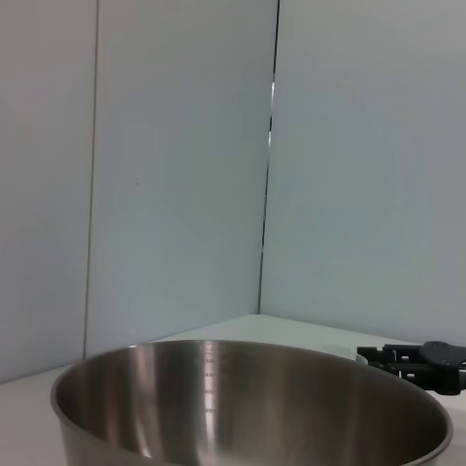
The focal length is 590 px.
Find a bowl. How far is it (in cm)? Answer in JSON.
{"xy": [247, 407], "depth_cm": 42.6}
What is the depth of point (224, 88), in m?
0.862
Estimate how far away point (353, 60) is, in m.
0.904
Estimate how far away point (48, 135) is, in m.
0.607
